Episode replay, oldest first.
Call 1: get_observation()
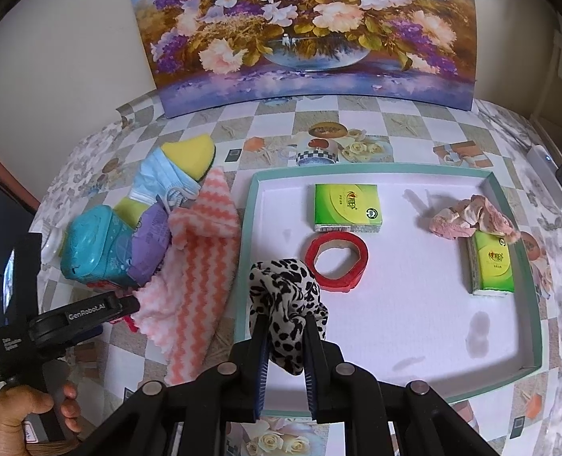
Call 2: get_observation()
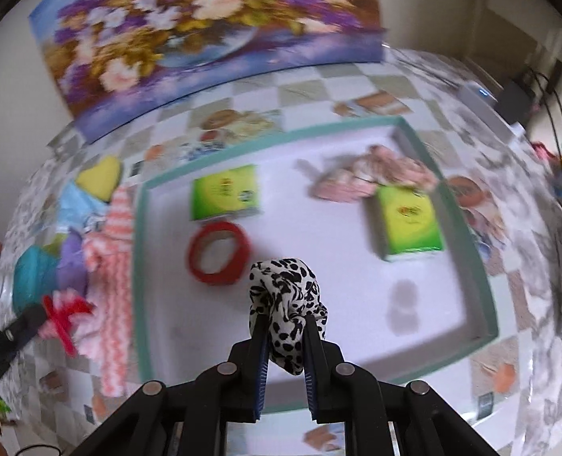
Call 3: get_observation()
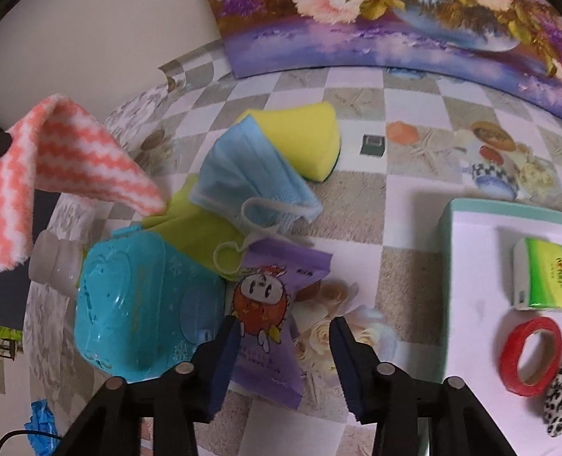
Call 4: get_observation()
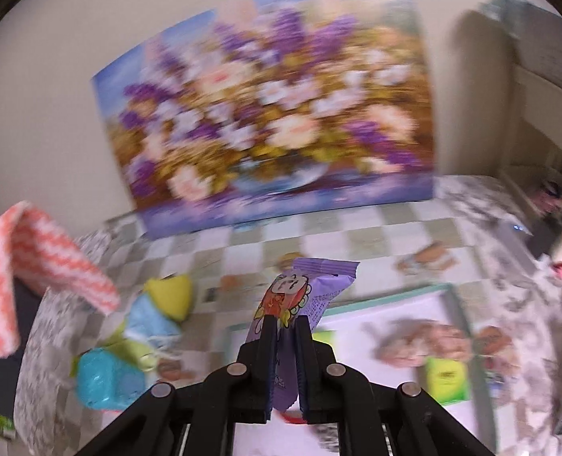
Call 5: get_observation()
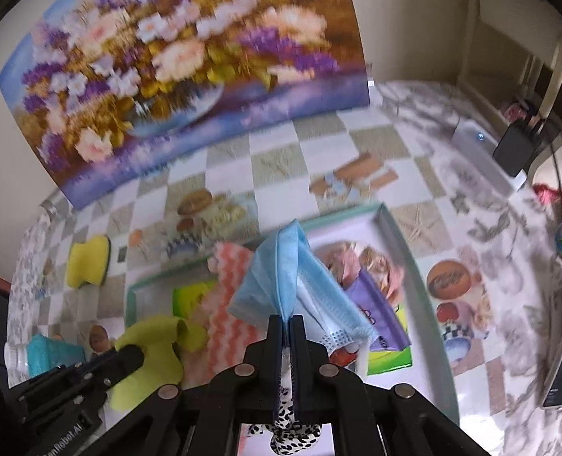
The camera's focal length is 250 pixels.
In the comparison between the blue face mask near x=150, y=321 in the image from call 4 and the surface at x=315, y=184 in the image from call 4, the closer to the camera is the blue face mask near x=150, y=321 in the image from call 4.
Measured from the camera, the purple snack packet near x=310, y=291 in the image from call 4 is 4.6 inches away.
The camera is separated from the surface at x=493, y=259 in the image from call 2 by 6.7 inches.
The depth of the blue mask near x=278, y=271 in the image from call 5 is 5.3 inches.
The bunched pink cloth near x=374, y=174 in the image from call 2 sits 7.1 inches from the camera.
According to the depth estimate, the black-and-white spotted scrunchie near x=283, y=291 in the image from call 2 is 4.4 inches from the camera.
